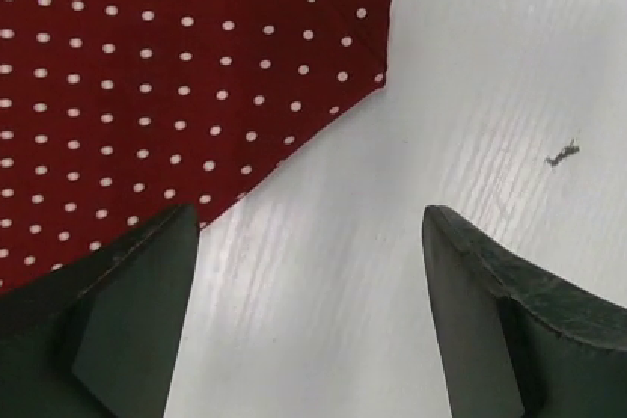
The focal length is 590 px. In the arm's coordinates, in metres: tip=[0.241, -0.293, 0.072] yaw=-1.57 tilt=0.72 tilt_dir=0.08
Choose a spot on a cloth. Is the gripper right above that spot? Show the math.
Cloth: pixel (101, 23)
Spot straight below the gripper: (327, 167)
Gap right in the picture ≈ -0.074 m
Gap up in the picture ≈ 0.050 m
Picture right, in the arm's axes = (cos(yaw), sin(yaw)) = (cos(-1.57), sin(-1.57)) = (0.001, -1.000)
Picture up, in the arm's axes = (-sin(yaw), cos(yaw)) = (1.000, 0.001)
Move = gap right · picture right + gap up · picture up = -0.074 · (0.001, -1.000) + 0.050 · (1.000, 0.001) = (0.050, 0.074) m
New position = tip + move = (0.241, -0.293) + (0.050, 0.074) = (0.291, -0.219) m
Length of the move = √(0.050² + 0.074²) = 0.089 m
Lined up (within 0.02 m)? 0.089 ≥ 0.02, so no
